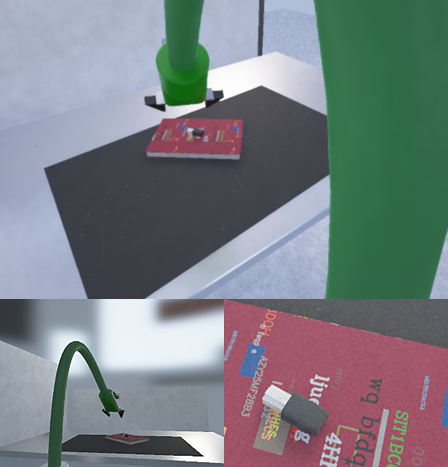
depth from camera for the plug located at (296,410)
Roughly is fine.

9 inches.

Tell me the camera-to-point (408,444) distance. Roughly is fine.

9 inches.

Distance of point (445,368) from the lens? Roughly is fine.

11 inches.

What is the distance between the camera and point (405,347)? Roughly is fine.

11 inches.

